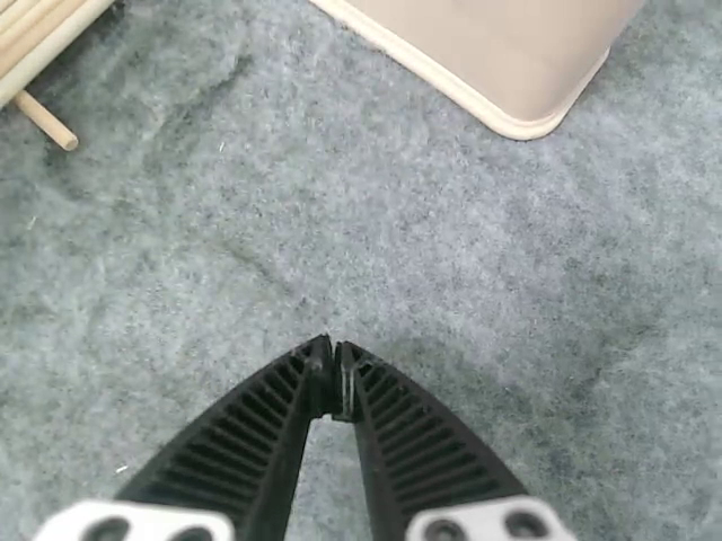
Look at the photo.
1. The point at <18, 145> and the point at <380, 442>: which of them is farther from the lens?
A: the point at <380, 442>
B: the point at <18, 145>
B: the point at <18, 145>
2. what depth is the point at <40, 118> at
A: 6.4 in
B: 11.7 in
A: 6.4 in
3. I want to know how far the point at <598, 16> is from the camera.
A: 5.3 in
B: 15.2 in
C: 3.1 in
D: 9.0 in
A: 5.3 in
4. So how far away from us is the point at <491, 340> in this picture?
A: 21.2 in
B: 6.5 in
C: 11.8 in
B: 6.5 in
